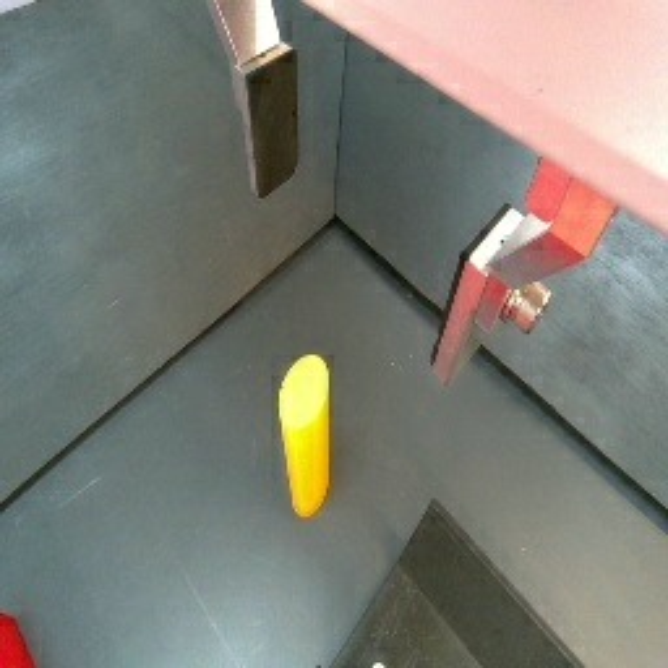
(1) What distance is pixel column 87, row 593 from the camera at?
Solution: 10 inches.
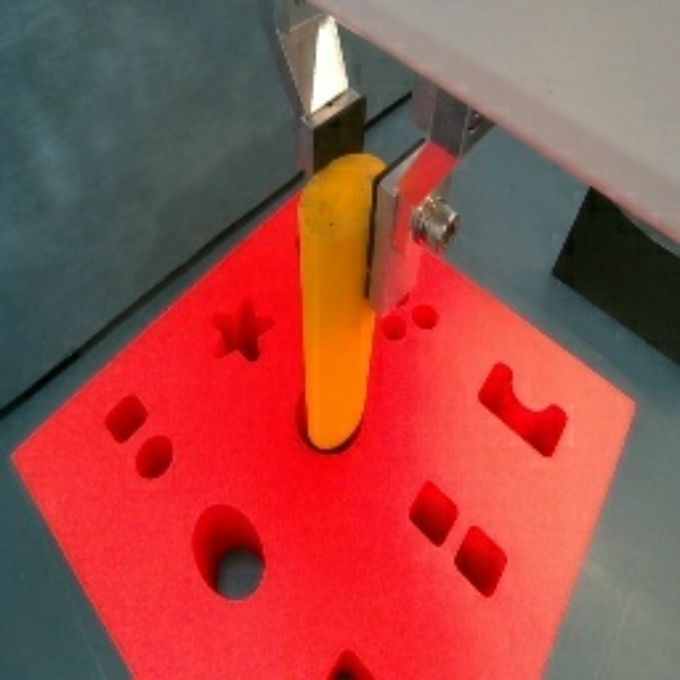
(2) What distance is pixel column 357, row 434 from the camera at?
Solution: 8 inches.
